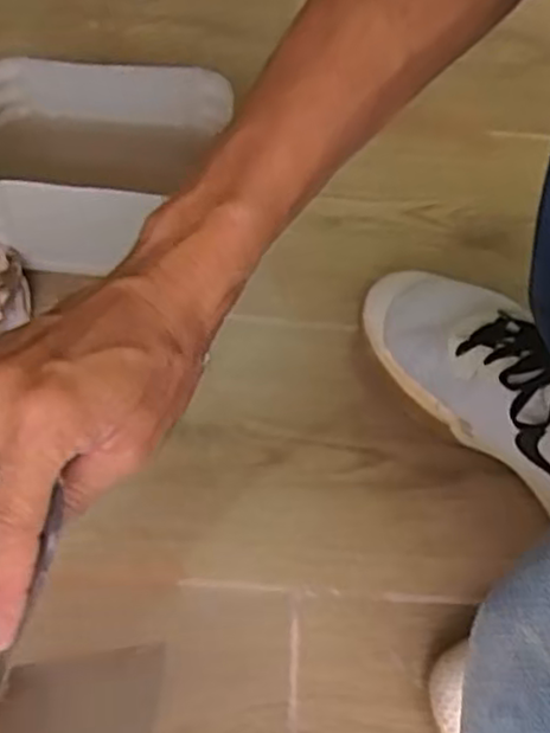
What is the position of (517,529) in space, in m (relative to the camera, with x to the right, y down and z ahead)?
(0.165, 0.112, 0.549)

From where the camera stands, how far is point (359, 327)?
2.029 ft

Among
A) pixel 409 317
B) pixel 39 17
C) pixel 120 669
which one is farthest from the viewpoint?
pixel 39 17

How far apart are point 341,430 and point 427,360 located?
0.08 metres

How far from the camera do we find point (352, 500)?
553mm

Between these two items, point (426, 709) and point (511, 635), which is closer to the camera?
point (511, 635)

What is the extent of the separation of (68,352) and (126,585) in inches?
9.91

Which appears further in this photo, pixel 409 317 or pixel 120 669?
pixel 409 317

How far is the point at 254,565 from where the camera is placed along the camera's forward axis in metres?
0.52

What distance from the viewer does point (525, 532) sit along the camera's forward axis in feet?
1.80

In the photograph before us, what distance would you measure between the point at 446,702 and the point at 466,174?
42.5 centimetres

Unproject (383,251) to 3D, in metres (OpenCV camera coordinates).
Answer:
(0.085, -0.089, 0.655)

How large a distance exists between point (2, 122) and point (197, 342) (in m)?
0.37

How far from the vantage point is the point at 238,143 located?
1.069 feet

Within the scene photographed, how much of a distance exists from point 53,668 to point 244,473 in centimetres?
26.3

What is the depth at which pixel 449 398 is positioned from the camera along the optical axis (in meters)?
0.54

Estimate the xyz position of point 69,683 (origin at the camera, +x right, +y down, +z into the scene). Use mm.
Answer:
(-81, 125, 300)

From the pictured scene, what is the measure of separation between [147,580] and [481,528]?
9.06 inches

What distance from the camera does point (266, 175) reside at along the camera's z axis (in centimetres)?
31.9

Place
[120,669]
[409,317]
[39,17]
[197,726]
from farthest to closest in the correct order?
[39,17] → [409,317] → [197,726] → [120,669]

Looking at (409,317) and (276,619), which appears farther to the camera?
(409,317)

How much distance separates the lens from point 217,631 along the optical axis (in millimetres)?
498

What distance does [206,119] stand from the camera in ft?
1.99
